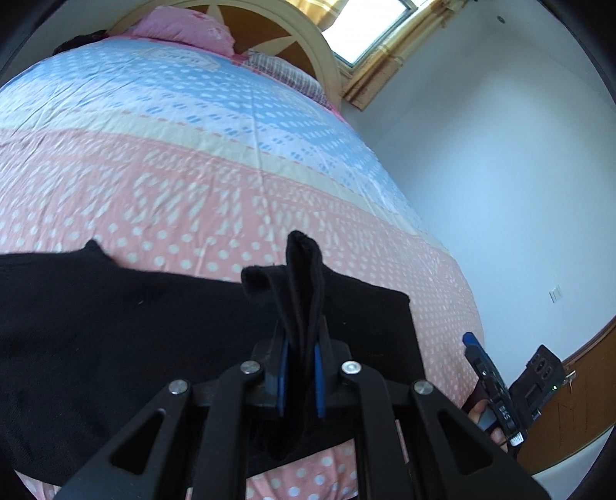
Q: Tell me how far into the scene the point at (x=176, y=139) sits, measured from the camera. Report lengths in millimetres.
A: Around 268 millimetres
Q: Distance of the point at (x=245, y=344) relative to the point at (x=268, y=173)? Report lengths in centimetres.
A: Around 27.7 centimetres
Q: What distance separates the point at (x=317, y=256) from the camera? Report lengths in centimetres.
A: Around 12.3 centimetres
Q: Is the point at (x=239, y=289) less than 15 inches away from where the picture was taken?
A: Yep
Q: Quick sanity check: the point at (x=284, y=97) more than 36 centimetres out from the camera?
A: Yep
